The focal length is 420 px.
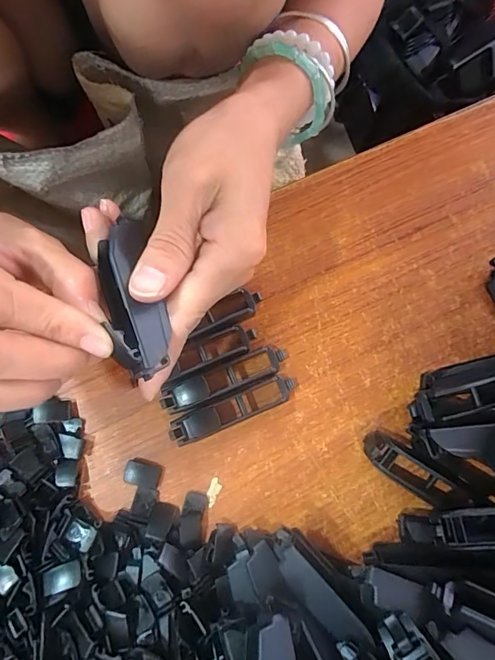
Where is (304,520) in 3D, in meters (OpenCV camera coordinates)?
(0.034, 0.111, 0.247)

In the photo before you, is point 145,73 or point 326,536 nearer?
point 326,536

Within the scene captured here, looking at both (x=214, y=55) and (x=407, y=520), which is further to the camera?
(x=214, y=55)

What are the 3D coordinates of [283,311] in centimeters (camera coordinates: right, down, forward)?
(2.3, -1.2, 26.6)

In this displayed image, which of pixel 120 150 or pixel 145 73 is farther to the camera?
pixel 120 150

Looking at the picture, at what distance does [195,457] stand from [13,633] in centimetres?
12.4

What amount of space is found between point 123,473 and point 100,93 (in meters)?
0.28

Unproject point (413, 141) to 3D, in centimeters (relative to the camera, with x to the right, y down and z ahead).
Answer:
(11.2, -12.7, 28.5)

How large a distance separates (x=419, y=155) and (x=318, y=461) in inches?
8.35

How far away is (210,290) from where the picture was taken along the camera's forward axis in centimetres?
17.7

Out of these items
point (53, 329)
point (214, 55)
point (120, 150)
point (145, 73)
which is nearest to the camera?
point (53, 329)

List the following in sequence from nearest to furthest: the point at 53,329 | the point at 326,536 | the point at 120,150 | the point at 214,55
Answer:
the point at 53,329, the point at 326,536, the point at 214,55, the point at 120,150

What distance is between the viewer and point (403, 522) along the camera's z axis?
0.24 meters

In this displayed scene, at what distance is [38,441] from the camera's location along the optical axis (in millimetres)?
245

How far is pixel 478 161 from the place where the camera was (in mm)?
284

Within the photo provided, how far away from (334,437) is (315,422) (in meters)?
0.01

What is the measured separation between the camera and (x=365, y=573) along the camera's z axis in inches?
8.26

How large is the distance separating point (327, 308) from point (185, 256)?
0.12m

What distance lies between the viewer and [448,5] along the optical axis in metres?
0.56

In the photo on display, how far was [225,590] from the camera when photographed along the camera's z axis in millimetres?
228

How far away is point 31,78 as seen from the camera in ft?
1.10

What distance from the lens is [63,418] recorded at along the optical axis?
248 mm

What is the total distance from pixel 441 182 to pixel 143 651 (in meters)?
0.32
